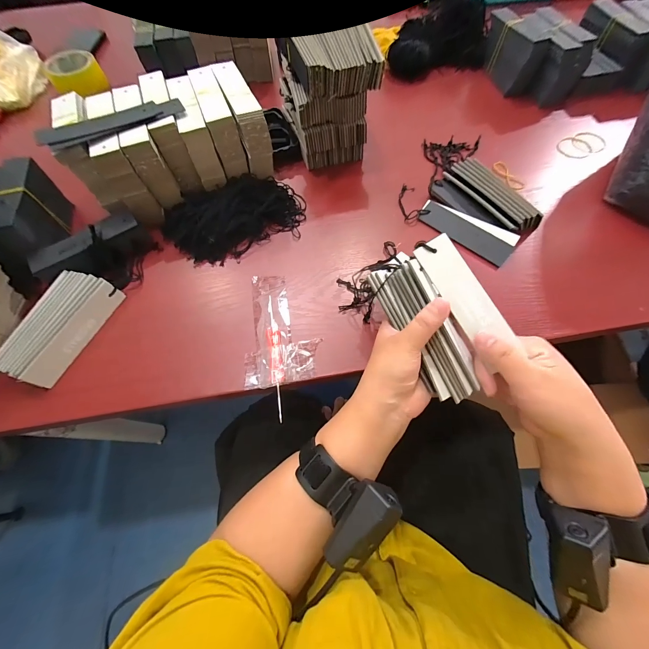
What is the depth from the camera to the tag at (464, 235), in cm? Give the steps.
Edge pixels: (419, 215), (512, 253)
Real span across the view ≈ 13.2 cm
Span in the image = √((512 - 419)² + (253 - 215)²) = 100 px
Focal length ≈ 290 px
Distance from the camera = focal length · real span / span in the image = 290 · 13.2 / 100 = 38.3 cm
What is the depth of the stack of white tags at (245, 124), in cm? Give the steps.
Edge pixels: (227, 61), (269, 176)
Real span across the view ≈ 17.6 cm
Span in the image = √((269 - 227)² + (176 - 61)²) = 122 px
Distance from the camera = focal length · real span / span in the image = 290 · 17.6 / 122 = 41.8 cm
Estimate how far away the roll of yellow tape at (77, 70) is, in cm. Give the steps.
Edge pixels: (45, 73), (105, 74)
Real span across the view ≈ 11.7 cm
Span in the image = √((105 - 45)² + (74 - 73)²) = 60 px
Distance from the camera = focal length · real span / span in the image = 290 · 11.7 / 60 = 56.5 cm
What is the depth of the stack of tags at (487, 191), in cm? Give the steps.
Edge pixels: (454, 162), (535, 228)
Real span across the view ≈ 14.2 cm
Span in the image = √((535 - 454)² + (228 - 162)²) = 104 px
Distance from the camera = focal length · real span / span in the image = 290 · 14.2 / 104 = 39.6 cm
